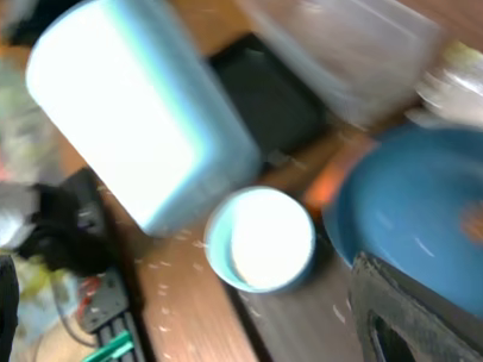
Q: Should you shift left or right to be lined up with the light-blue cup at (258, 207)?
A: right
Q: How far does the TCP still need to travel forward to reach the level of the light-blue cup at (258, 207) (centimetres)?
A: 33
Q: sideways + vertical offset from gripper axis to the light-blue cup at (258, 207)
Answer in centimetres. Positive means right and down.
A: (8, 20)
